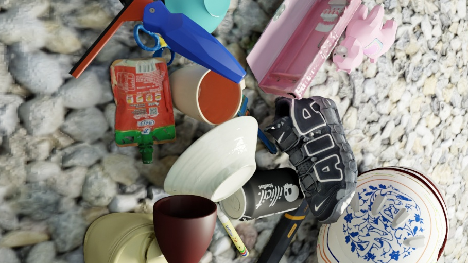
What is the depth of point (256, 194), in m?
0.796
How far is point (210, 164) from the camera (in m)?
0.691
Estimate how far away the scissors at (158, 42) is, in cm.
69.4
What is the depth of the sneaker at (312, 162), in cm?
82.2
